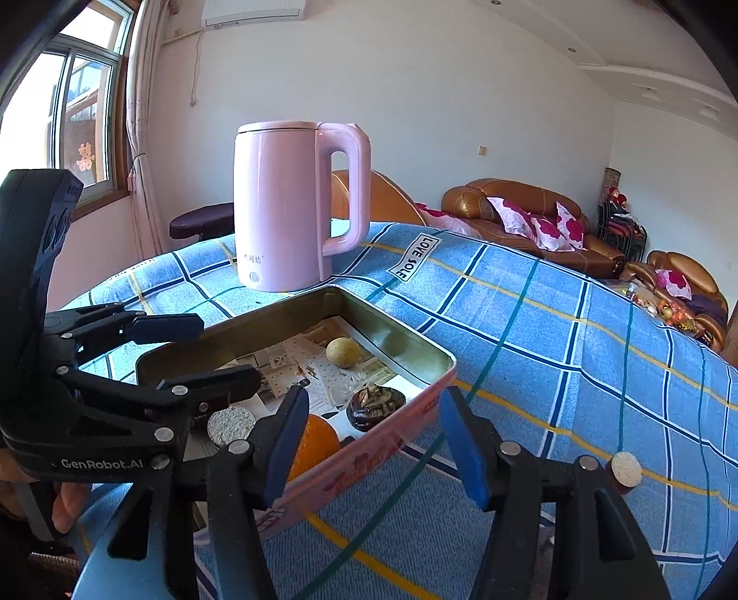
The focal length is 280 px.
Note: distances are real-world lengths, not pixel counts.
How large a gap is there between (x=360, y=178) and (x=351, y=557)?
0.34 metres

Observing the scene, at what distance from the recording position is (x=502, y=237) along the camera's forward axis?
1.77 m

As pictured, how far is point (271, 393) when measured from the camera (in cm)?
20.7

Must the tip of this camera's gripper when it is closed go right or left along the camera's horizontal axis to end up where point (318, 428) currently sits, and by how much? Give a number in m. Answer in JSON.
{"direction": "left", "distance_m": 0.031}

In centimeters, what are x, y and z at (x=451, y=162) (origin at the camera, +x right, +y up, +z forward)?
(71.1, 139.4, 220.8)

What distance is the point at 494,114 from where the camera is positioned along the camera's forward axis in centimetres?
201.8

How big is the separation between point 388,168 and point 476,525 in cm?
240.5

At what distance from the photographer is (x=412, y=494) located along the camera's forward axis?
147mm

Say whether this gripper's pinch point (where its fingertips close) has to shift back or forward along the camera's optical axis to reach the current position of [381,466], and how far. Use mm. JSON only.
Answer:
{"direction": "forward", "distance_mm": 36}

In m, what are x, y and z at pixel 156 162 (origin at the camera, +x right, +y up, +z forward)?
(-1.634, 1.176, 1.426)

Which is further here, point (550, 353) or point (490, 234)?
point (490, 234)

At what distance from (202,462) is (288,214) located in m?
0.30

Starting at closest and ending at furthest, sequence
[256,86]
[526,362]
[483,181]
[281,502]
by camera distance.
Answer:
1. [281,502]
2. [526,362]
3. [256,86]
4. [483,181]

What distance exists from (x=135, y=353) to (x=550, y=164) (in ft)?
11.92

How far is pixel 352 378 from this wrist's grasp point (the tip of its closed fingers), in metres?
0.10

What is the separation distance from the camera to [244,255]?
334mm

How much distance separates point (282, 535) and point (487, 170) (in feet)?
9.64

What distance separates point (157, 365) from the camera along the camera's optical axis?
0.17 m

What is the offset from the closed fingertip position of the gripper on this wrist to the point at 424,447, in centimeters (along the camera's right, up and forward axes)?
(3.5, -5.2, 4.9)

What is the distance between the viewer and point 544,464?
6.7 cm

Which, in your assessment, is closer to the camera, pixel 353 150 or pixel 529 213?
pixel 353 150

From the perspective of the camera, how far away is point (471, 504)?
0.14 metres

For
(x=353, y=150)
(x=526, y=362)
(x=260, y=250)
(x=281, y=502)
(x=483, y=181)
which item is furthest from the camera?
(x=483, y=181)

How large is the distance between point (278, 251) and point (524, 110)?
316.7cm

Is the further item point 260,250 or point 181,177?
point 181,177

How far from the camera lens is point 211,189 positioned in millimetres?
1740

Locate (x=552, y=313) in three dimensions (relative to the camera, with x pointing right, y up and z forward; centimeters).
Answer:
(21.4, 0.6, 28.8)
